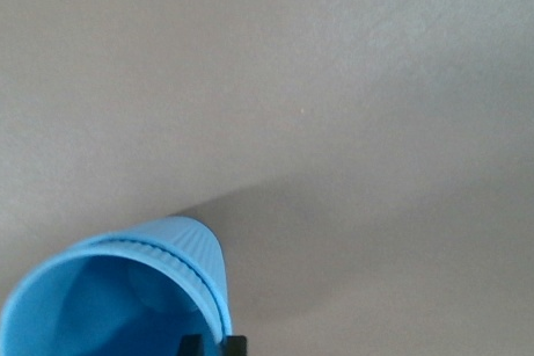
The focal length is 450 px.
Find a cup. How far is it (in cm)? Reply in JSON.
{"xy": [102, 335], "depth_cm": 21.3}
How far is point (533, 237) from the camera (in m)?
0.269
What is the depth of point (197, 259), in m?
0.177
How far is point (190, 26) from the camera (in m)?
0.255
